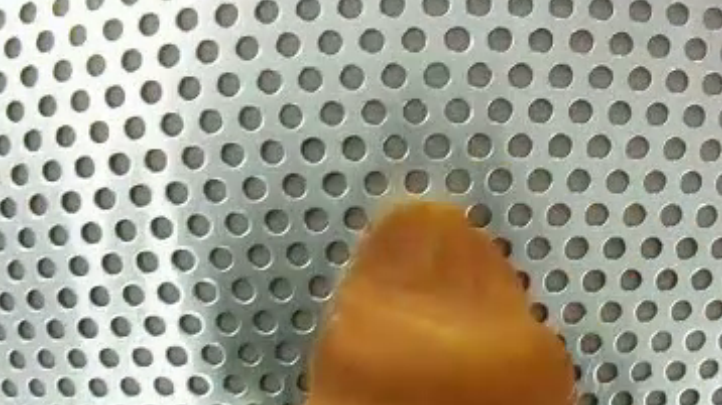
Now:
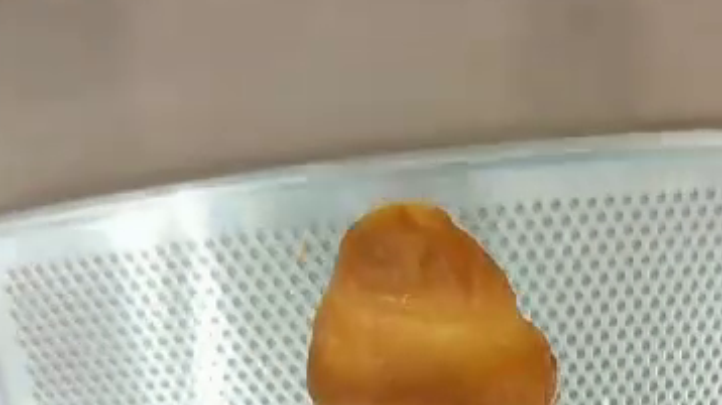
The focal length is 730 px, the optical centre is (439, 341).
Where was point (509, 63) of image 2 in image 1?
out of view
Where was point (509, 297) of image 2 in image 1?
moved
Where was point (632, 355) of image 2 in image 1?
[614, 330]
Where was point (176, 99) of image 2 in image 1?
out of view
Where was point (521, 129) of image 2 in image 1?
out of view
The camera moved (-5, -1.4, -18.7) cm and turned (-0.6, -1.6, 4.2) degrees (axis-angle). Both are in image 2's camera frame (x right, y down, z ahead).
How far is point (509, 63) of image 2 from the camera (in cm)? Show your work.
Same point in image 1: out of view, so can't triangulate
Estimated depth ≈ 29.4 cm
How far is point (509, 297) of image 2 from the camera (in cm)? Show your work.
Same point in image 1: it moved, so can't triangulate
Estimated depth ≈ 12.2 cm
